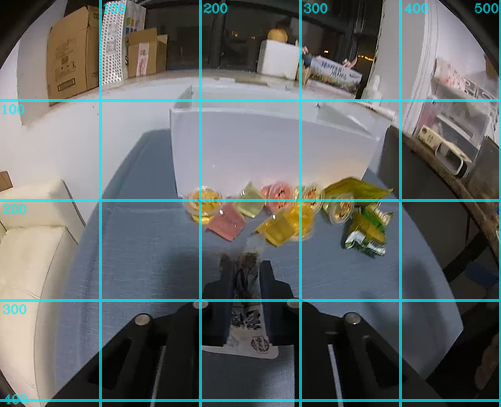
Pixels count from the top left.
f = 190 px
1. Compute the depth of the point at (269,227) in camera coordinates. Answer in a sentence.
That's 208 mm.
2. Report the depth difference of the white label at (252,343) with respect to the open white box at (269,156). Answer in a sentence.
I'd say -116 mm.
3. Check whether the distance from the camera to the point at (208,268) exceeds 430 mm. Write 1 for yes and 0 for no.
0
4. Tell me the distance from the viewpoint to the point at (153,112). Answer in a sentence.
It's roughly 404 mm from the lens.
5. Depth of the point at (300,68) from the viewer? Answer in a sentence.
It's 644 mm away.
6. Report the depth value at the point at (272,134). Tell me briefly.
203 mm or so.
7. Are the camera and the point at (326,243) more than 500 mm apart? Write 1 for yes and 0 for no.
0
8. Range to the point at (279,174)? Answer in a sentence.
It's roughly 248 mm from the lens.
